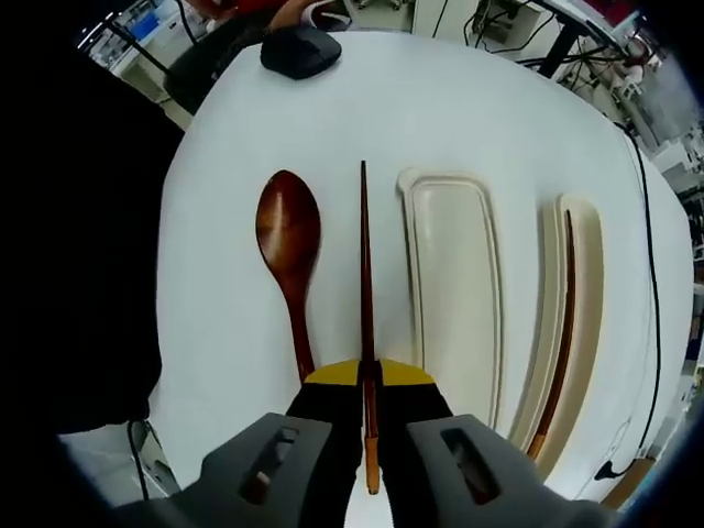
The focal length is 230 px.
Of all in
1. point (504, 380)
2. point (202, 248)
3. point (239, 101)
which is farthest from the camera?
point (239, 101)

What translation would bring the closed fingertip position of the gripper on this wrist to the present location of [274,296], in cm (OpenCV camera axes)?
(-6.4, -3.3, 0.2)

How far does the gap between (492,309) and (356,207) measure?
4.03 inches

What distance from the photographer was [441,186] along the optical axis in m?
0.14

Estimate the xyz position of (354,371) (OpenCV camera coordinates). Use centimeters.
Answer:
(-0.4, 5.2, 9.9)

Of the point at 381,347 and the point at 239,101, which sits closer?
the point at 381,347

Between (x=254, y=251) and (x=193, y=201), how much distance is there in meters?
0.08

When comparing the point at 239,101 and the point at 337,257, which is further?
the point at 239,101

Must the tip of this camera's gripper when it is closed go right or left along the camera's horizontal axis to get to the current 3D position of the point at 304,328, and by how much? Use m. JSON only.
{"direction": "left", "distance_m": 0.045}

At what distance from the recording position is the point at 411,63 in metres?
0.16

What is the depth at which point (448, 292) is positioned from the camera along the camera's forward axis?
0.13m

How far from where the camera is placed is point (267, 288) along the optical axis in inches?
5.14

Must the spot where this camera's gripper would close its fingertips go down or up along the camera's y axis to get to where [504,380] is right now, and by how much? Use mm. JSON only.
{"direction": "down", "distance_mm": 23}

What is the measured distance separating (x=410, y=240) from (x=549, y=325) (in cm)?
11.1

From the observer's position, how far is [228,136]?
151 millimetres

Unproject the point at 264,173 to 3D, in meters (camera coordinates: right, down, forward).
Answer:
(-0.069, -0.059, 0.143)

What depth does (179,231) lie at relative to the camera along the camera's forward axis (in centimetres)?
14.0

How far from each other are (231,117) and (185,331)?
18.3 cm

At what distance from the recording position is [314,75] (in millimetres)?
157

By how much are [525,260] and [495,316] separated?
4.3 cm

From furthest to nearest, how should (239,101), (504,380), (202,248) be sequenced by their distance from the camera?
(239,101)
(202,248)
(504,380)

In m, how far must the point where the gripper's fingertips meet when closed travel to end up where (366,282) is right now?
0.04

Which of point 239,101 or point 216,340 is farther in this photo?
point 239,101

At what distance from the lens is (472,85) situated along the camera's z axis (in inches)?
5.95

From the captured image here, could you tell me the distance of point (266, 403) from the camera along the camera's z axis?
0.12m

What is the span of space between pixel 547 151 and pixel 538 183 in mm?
44

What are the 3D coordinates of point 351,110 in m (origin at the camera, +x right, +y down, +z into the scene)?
(-0.010, -0.110, 0.148)
